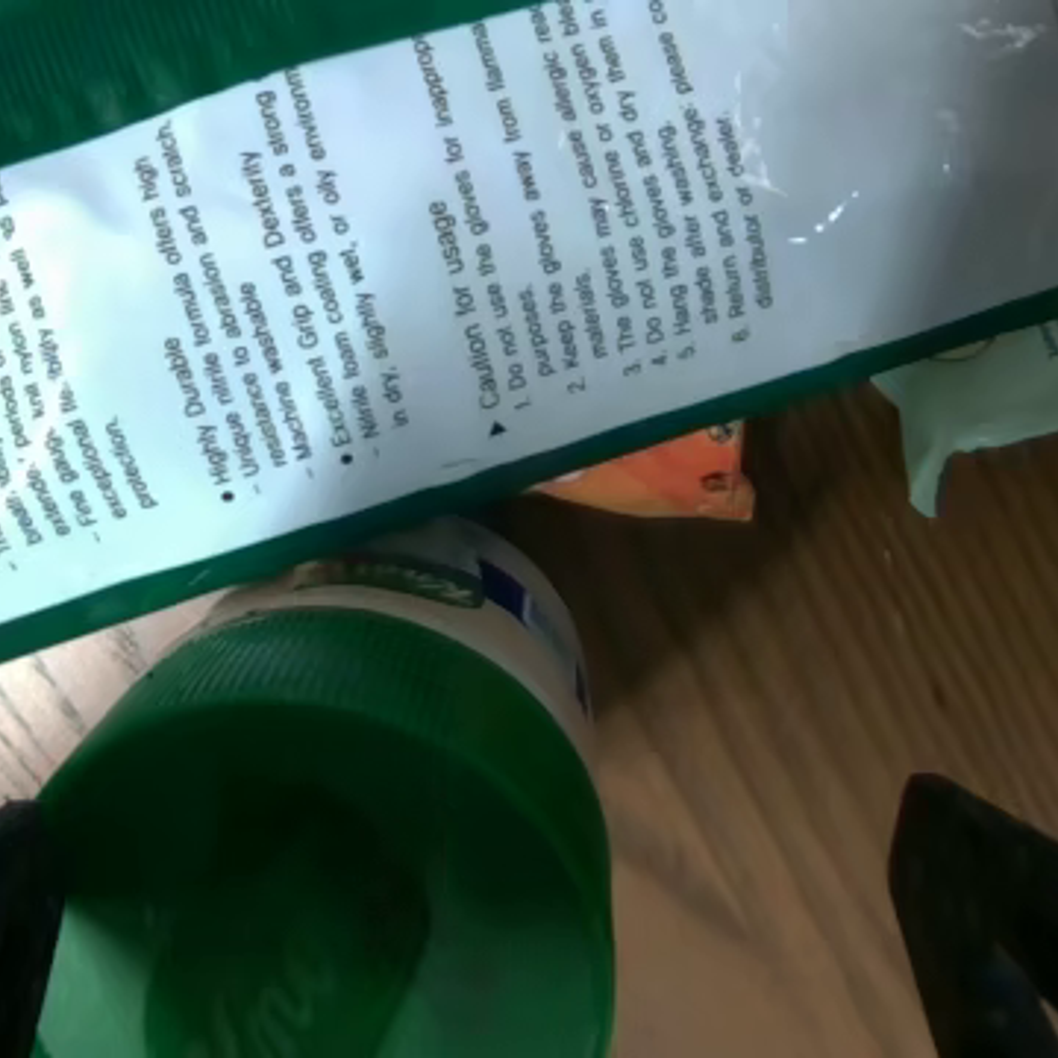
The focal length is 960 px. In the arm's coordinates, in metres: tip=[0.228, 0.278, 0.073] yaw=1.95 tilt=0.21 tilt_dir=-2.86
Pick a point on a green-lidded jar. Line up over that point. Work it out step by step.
Green-lidded jar: pixel (324, 809)
Where the gripper would land: (447, 874)
Offset right in the image ≈ -0.012 m
Offset up in the image ≈ 0.009 m
Image right, in the arm's axes = (cos(yaw), sin(yaw)) = (cos(1.95), sin(1.95)) = (-0.370, 0.929)
Image up, in the arm's axes = (-sin(yaw), cos(yaw)) = (-0.929, -0.370)
Move = offset right · image right + offset up · image up = -0.012 · (-0.370, 0.929) + 0.009 · (-0.929, -0.370) = (-0.004, -0.014) m
New position = tip + move = (0.228, 0.278) + (-0.004, -0.014) = (0.224, 0.264) m
Length of the move = √((-0.004)² + (-0.014)²) = 0.015 m
Already lined up (within 0.02 m)? 0.015 < 0.02, so yes
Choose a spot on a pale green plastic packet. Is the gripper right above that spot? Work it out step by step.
Pale green plastic packet: pixel (1030, 383)
Where the gripper would land: (447, 874)
Offset right in the image ≈ 0.093 m
Offset up in the image ≈ 0.044 m
Image right, in the arm's axes = (cos(yaw), sin(yaw)) = (cos(1.95), sin(1.95)) = (-0.370, 0.929)
Image up, in the arm's axes = (-sin(yaw), cos(yaw)) = (-0.929, -0.370)
Move = offset right · image right + offset up · image up = 0.093 · (-0.370, 0.929) + 0.044 · (-0.929, -0.370) = (-0.075, 0.070) m
New position = tip + move = (0.228, 0.278) + (-0.075, 0.070) = (0.153, 0.348) m
Length of the move = √((-0.075)² + 0.070²) = 0.103 m
Lined up (within 0.02 m)? 0.103 ≥ 0.02, so no
